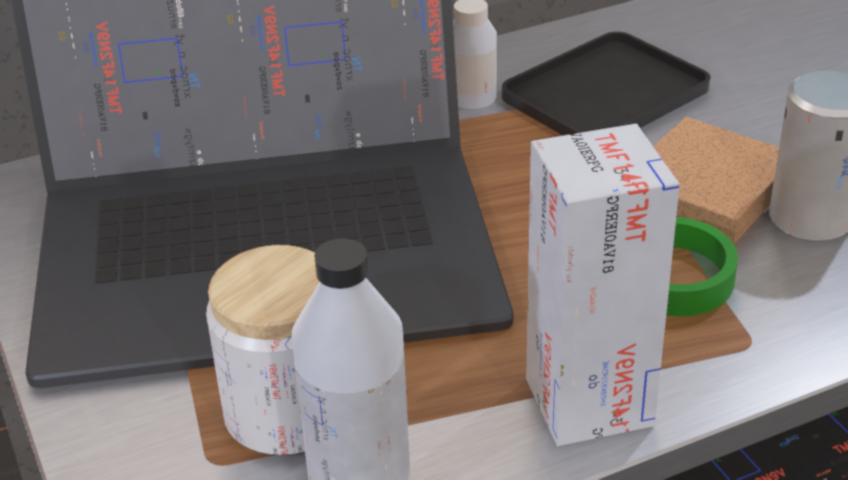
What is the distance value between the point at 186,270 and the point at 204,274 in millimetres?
15

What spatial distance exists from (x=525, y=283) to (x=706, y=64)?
1.252ft

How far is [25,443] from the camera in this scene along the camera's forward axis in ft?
5.414

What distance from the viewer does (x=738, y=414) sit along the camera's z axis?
36.19 inches

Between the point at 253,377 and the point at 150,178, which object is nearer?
the point at 253,377

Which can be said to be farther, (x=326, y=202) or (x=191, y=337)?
(x=326, y=202)

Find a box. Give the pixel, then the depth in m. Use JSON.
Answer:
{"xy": [598, 280], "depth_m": 0.820}

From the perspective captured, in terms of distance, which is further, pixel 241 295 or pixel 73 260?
pixel 73 260

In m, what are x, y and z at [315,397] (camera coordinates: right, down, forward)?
(-0.064, 0.093, 0.794)

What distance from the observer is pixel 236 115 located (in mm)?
1136

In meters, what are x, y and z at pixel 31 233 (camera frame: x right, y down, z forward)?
(-0.324, -0.005, 1.111)

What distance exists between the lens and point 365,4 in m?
1.117

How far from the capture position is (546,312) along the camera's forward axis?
86.6 cm

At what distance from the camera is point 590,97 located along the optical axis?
1249mm

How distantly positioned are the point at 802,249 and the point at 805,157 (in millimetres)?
80

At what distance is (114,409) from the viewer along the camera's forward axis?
3.090ft

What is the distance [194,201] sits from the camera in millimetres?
1118

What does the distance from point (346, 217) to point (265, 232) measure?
6.7 cm
